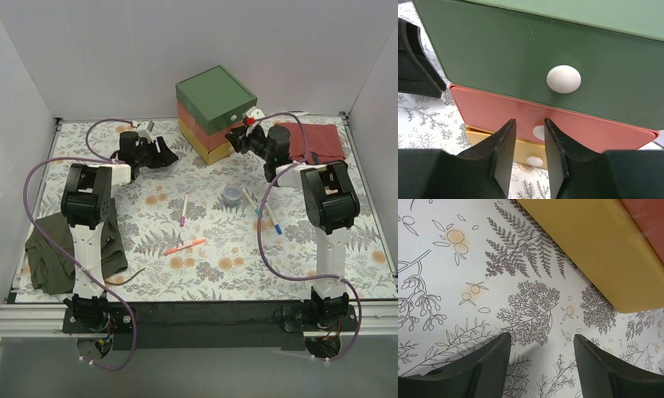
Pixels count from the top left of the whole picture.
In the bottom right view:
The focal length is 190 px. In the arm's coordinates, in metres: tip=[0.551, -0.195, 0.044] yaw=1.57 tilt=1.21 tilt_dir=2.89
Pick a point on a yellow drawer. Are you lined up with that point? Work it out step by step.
Yellow drawer: at (605, 250)
Spot straight below the gripper: (529, 339)
Gap right in the image: about 0.050 m
Gap up in the image: about 0.080 m
Image right, in the arm's axes = (cos(yaw), sin(yaw)) = (cos(1.57), sin(1.57)) = (0.001, 1.000)
Image up, in the arm's axes = (-sin(yaw), cos(yaw)) = (-1.000, 0.001)
Move = gap right * image right + gap up * image up = 0.050 * (0.001, 1.000) + 0.080 * (-1.000, 0.001) = (-0.080, 0.050) m
Target = tip + move = (0.551, -0.195) + (-0.080, 0.050) = (0.471, -0.145) m
Distance to move = sqrt((-0.080)^2 + 0.050^2) = 0.094 m
Lined up (within 0.02 m)? 0.094 >= 0.02, so no
